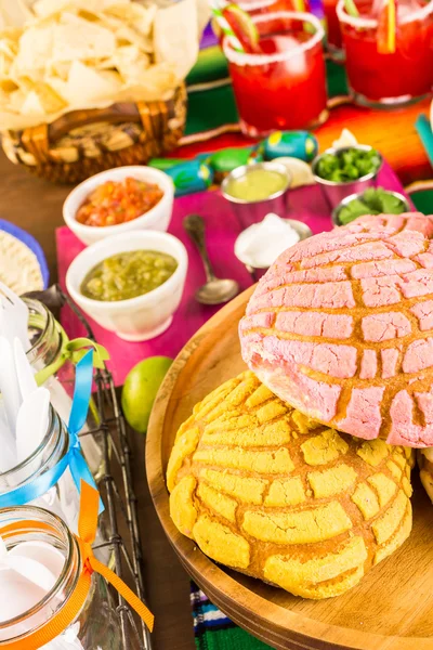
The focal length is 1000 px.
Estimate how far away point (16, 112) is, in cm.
86.0
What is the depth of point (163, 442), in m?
0.55
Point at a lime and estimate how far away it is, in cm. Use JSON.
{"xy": [143, 390], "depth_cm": 61.1}
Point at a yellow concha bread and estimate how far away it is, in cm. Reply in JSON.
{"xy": [286, 492], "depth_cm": 47.1}
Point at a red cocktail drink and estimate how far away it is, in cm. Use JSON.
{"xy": [280, 75], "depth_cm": 86.3}
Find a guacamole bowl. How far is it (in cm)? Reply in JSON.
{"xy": [139, 307], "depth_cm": 66.8}
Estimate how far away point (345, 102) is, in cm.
92.7
